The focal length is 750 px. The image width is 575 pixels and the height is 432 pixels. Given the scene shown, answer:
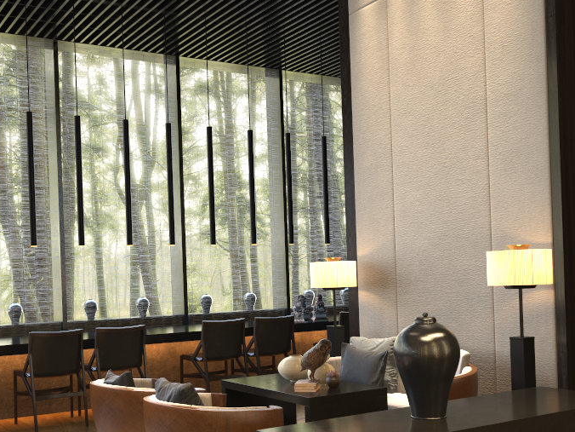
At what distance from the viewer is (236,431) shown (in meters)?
3.55

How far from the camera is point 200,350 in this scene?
7.78 m

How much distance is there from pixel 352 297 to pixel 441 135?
5.23 feet

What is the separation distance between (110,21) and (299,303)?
3.62 m

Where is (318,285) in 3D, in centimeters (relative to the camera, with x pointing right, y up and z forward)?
(25, -55, 604)

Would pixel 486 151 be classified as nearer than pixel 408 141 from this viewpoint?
Yes

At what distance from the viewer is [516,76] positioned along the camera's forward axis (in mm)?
5037

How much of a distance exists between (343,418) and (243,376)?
3.70m

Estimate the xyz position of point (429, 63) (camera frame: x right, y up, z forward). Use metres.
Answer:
(1.04, 1.11, 5.70)

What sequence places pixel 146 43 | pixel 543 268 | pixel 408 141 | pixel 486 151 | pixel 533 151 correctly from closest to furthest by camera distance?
pixel 543 268, pixel 533 151, pixel 486 151, pixel 408 141, pixel 146 43

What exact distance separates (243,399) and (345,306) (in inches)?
217

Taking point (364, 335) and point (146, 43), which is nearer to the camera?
point (364, 335)

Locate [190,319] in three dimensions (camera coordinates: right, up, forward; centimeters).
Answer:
(-119, -126, 915)

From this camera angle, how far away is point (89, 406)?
7071 mm

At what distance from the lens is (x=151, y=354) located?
7477 mm

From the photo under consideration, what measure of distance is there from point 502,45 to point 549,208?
3.75ft

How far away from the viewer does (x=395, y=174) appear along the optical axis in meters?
5.98

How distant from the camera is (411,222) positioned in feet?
19.1

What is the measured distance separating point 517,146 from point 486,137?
11.1 inches

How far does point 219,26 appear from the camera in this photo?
8.43 metres

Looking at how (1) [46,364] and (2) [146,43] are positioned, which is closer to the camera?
(1) [46,364]

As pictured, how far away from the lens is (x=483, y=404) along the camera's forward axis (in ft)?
12.6

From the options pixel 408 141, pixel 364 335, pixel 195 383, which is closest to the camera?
pixel 408 141
